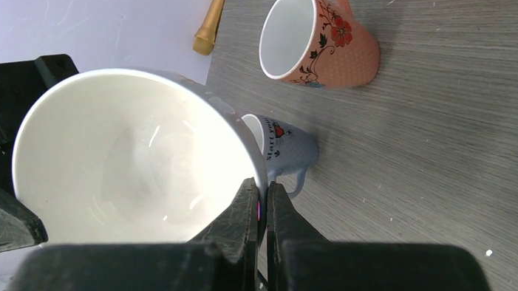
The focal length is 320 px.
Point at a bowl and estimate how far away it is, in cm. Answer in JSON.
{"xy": [125, 157], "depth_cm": 17.4}
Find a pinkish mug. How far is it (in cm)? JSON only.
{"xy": [321, 39], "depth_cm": 25.5}
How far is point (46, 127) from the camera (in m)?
0.143
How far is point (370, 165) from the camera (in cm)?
31.7
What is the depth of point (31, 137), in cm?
14.2
